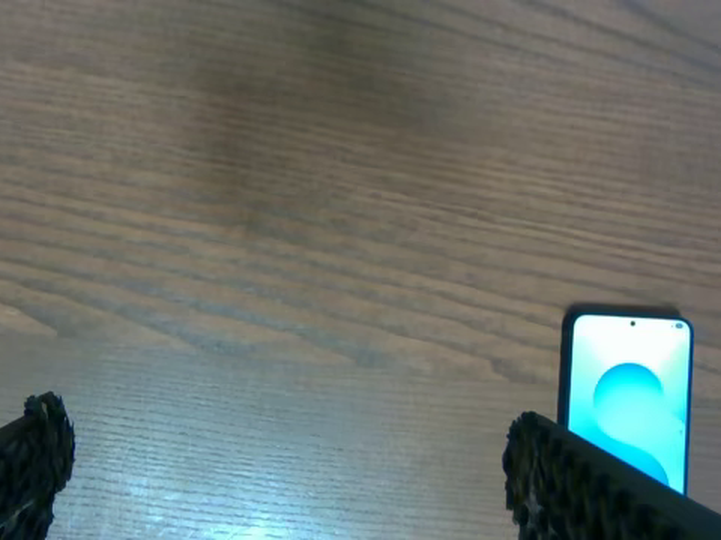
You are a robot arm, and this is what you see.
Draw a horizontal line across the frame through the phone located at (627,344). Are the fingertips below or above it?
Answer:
Below
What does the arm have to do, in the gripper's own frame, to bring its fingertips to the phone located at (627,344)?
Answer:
193 mm to the right, 87 mm down, 159 mm forward
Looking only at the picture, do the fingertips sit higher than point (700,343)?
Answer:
Nope
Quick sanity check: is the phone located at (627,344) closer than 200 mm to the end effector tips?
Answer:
Nope
